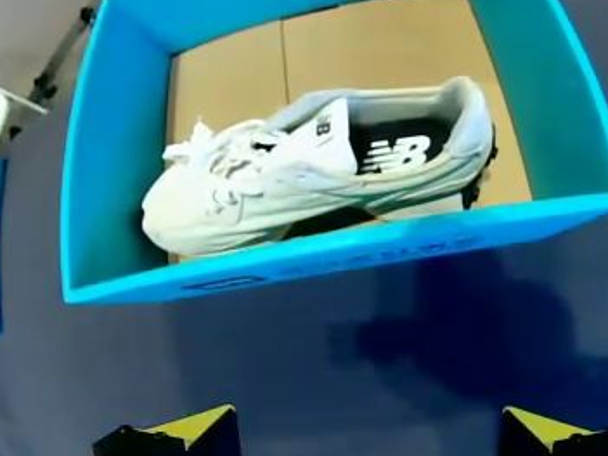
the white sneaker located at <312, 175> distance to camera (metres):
0.212
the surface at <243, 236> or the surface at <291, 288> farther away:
surface at <291, 288>
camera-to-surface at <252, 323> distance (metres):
0.326
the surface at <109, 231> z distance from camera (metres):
0.278
